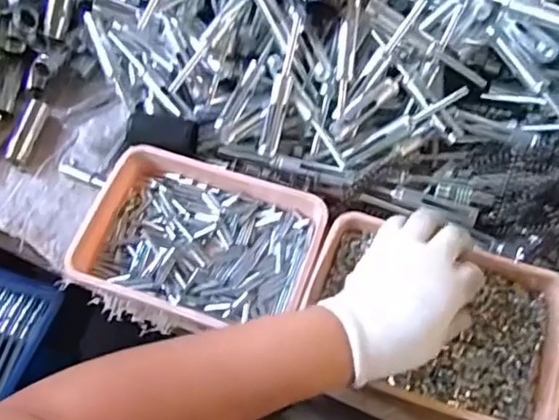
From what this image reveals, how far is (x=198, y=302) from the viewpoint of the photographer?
0.501 m

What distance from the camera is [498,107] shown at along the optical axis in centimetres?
57.0

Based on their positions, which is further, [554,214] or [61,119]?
[61,119]

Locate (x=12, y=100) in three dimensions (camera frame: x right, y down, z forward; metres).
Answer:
(-0.277, -0.113, 0.604)

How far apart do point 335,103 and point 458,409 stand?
0.950ft

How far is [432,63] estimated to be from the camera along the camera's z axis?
21.82 inches

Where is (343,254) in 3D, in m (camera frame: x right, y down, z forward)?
(0.056, 0.039, 0.510)

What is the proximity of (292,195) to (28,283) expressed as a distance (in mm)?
412

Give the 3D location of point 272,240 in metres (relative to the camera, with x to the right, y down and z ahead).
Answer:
(-0.006, 0.028, 0.530)

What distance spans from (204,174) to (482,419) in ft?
1.022

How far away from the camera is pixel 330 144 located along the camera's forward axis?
547 millimetres

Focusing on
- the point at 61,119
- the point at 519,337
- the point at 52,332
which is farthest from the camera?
the point at 52,332

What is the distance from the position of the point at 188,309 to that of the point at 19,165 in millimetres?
236

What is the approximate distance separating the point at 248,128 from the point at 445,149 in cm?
19.4

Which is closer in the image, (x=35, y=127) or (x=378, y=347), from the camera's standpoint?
(x=378, y=347)

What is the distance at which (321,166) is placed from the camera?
21.35 inches

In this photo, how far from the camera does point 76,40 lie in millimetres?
614

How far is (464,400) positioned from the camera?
44.6 cm

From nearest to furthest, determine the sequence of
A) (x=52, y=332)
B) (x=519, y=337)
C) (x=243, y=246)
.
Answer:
1. (x=519, y=337)
2. (x=243, y=246)
3. (x=52, y=332)

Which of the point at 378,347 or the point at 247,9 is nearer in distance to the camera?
the point at 378,347

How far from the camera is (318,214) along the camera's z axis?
50.5 centimetres

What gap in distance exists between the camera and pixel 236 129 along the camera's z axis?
21.52 inches

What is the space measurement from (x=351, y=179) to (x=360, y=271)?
12.0cm
